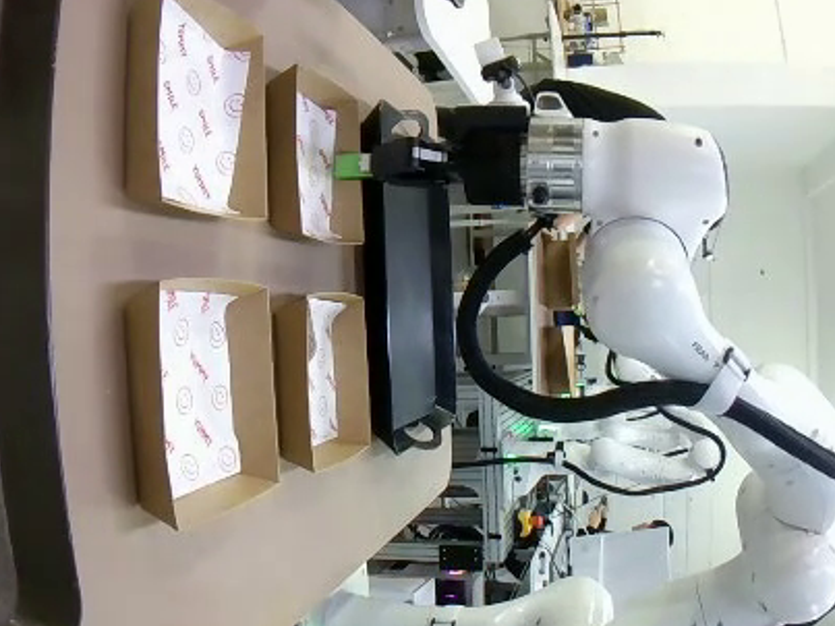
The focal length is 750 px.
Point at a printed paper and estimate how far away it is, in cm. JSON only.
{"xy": [202, 75], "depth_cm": 46.7}
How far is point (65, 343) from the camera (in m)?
0.363
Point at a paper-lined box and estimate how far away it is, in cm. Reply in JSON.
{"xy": [197, 330], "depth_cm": 48.5}
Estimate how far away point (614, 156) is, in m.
0.589
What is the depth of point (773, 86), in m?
3.596
